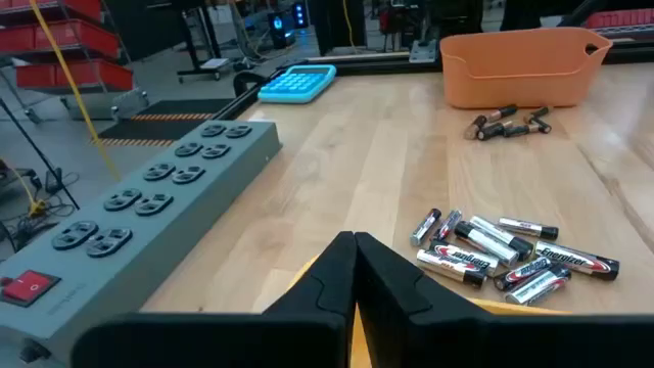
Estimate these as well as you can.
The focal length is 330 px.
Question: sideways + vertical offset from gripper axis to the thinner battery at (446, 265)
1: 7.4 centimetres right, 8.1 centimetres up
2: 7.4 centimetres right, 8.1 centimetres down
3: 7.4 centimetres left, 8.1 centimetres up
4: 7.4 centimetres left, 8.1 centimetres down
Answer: 2: 7.4 centimetres right, 8.1 centimetres down

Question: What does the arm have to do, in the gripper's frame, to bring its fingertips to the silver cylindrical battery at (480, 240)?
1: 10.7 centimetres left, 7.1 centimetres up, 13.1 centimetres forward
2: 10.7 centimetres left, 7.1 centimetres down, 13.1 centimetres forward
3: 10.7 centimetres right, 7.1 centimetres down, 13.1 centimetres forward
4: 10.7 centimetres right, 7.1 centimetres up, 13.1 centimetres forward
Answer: 3: 10.7 centimetres right, 7.1 centimetres down, 13.1 centimetres forward

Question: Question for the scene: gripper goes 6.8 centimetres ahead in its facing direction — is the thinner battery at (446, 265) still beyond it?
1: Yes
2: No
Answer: 1: Yes

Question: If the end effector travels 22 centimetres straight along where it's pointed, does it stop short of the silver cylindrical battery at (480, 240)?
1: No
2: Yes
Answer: 1: No

